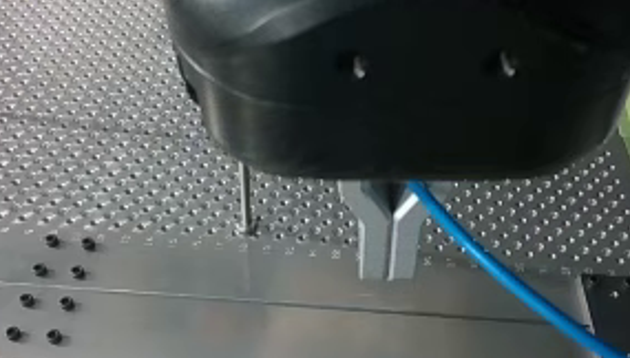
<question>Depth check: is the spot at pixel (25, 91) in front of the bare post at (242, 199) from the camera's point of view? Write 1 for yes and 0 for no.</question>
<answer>0</answer>
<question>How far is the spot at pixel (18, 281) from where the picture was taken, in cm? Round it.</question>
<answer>54 centimeters</answer>
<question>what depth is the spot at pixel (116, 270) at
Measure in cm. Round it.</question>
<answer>55 centimeters</answer>
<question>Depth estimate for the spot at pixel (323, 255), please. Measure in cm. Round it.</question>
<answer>57 centimeters</answer>
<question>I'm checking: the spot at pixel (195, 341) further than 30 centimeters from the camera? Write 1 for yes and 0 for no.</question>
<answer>1</answer>
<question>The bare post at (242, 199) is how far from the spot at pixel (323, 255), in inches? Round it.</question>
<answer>3 inches</answer>
